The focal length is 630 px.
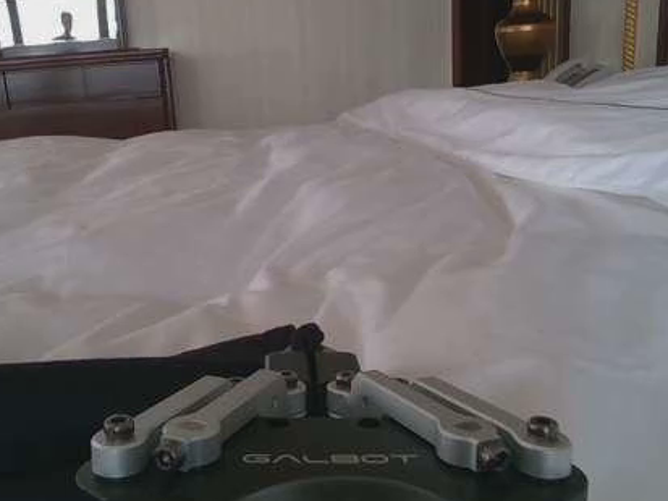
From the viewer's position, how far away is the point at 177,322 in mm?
389

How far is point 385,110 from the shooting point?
1.402 metres

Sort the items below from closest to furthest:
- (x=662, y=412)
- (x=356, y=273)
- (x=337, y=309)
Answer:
(x=662, y=412)
(x=337, y=309)
(x=356, y=273)

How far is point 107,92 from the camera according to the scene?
2.848 metres

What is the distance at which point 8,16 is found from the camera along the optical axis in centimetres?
305.9

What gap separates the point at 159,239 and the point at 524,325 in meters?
0.333

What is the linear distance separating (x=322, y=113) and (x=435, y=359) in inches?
132.10

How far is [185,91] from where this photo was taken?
133.19 inches

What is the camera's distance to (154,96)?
9.496 ft

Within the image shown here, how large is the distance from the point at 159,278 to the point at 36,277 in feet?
0.310

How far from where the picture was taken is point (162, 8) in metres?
3.242

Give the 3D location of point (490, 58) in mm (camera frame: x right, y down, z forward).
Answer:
(853, -1051, 3491)

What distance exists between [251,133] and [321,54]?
2282mm

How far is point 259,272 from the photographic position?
48.4cm

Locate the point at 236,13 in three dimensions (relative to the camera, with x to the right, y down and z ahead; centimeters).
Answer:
(-52.4, -128.3, 332.7)

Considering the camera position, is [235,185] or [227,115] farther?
[227,115]

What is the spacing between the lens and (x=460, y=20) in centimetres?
344.9

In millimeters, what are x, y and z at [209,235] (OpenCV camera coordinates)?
(-113, -14, 567)

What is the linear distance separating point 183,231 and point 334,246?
0.479 ft

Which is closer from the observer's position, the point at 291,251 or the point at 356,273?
the point at 356,273

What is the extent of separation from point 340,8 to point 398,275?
3.299 m

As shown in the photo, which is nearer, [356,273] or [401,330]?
[401,330]

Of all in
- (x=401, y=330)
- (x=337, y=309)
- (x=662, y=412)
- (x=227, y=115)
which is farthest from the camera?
(x=227, y=115)
